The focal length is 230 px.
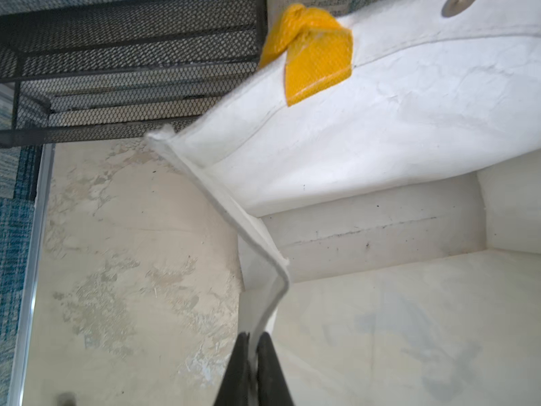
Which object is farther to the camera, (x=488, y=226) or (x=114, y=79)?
(x=114, y=79)

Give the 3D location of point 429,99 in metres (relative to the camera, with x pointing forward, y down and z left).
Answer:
(0.139, -0.058, -0.095)

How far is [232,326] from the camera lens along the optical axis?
0.980ft

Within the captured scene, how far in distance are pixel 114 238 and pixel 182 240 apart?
0.102 meters

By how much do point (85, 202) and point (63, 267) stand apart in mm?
95

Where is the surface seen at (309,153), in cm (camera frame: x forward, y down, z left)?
(16.5, -3.4, -2.7)

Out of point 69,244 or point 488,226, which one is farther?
point 69,244

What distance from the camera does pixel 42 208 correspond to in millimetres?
357

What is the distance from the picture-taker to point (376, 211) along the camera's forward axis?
0.995 ft

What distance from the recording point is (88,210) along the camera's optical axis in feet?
1.060

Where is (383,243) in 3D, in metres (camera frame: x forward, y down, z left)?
(0.303, 0.049, -0.145)

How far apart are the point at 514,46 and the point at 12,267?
0.600 m

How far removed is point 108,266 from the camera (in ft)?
1.033

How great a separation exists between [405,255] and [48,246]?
1.669ft

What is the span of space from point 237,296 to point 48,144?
0.378 m

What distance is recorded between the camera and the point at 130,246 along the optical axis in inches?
12.37

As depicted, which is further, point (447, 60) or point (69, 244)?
point (69, 244)

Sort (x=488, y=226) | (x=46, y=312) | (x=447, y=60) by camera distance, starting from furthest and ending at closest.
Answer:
(x=46, y=312) → (x=488, y=226) → (x=447, y=60)

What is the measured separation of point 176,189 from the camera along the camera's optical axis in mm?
314

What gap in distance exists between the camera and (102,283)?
1.030 ft

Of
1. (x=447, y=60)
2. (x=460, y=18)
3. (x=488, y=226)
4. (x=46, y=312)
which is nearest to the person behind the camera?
(x=460, y=18)

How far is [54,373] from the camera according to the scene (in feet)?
1.023

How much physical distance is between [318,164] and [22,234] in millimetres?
490
